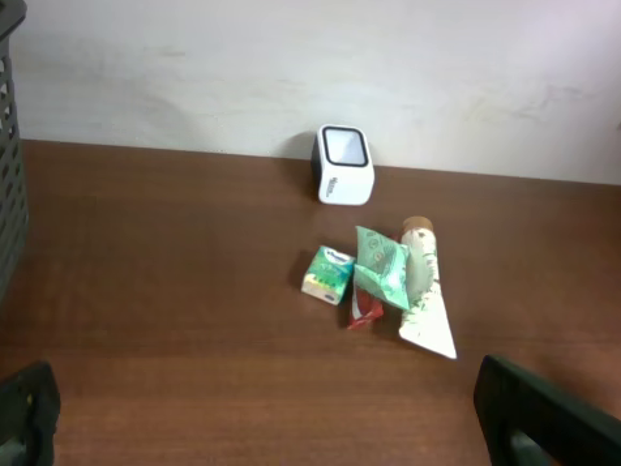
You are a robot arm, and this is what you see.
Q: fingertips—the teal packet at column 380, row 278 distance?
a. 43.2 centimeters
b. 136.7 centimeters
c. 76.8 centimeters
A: a. 43.2 centimeters
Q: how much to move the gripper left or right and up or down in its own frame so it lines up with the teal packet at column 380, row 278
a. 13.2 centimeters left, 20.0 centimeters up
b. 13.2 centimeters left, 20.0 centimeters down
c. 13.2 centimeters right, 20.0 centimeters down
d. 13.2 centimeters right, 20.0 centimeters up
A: c. 13.2 centimeters right, 20.0 centimeters down
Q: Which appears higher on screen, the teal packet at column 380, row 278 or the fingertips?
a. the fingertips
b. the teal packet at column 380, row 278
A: b. the teal packet at column 380, row 278
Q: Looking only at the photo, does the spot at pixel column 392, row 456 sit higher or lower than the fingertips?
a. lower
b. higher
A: a. lower
